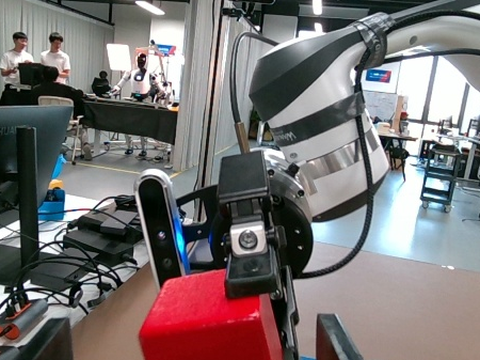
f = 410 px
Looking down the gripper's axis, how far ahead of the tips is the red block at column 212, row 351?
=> 2.9 cm
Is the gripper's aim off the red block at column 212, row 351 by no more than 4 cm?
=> Yep
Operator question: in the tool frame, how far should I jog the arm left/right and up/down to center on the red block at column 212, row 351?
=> 0.6 cm right / 2.8 cm down
